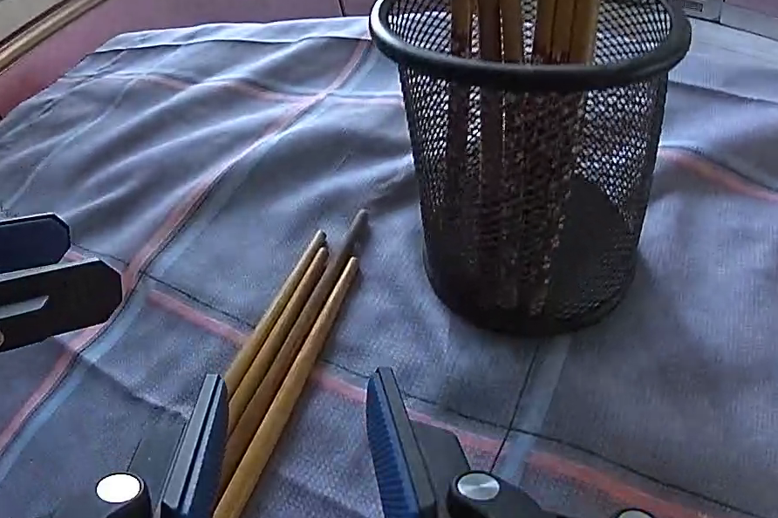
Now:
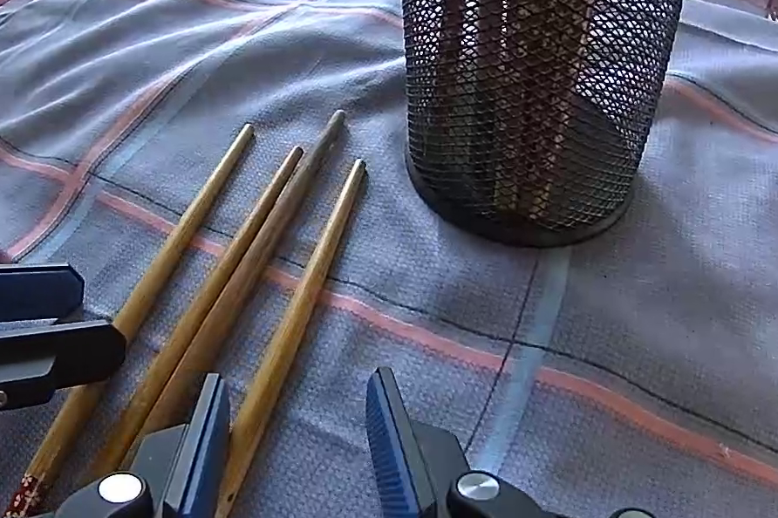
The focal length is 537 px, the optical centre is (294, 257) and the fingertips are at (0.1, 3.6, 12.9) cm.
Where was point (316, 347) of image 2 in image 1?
[340, 436]
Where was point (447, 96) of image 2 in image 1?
[454, 205]
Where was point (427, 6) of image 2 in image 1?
[433, 124]
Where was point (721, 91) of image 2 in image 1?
[723, 156]
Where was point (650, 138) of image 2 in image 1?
[648, 219]
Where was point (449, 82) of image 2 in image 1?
[456, 192]
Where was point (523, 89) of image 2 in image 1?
[523, 196]
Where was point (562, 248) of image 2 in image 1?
[560, 337]
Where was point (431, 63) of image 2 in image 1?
[439, 175]
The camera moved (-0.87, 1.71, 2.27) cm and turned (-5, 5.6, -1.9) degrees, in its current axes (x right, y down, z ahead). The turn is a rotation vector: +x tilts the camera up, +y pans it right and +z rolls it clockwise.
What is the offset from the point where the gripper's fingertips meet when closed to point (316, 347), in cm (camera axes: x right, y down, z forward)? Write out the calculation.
Match in image 1: (340, 436)
Lens distortion: too large to triangulate
Estimated depth: about 13.8 cm
Right of the camera = (x - centre x) * depth / focal length = (316 - 294) * 13.8 / 537 = 0.6 cm
Down from the camera = (y - centre y) * depth / focal length = (347 - 257) * 13.8 / 537 = 2.3 cm
From the fingertips = (right, down, depth) - fingertips = (0.6, 2.3, 13.8) - (0.1, 3.6, 12.9) = (0.5, -1.3, 0.9) cm
If I closed now, would that point be between the fingertips? maybe
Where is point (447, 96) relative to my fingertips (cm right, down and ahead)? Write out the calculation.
Match in image 1: (454, 205)
Lens distortion: too large to triangulate
Estimated depth: about 13.1 cm
Right of the camera: about 4.0 cm
Down from the camera: about -4.2 cm
From the fingertips = (right, down, depth) - fingertips = (4.0, -4.2, 13.1) - (0.1, 3.6, 12.9) = (3.9, -7.8, 0.2) cm
If I closed now, would that point be between the fingertips? no
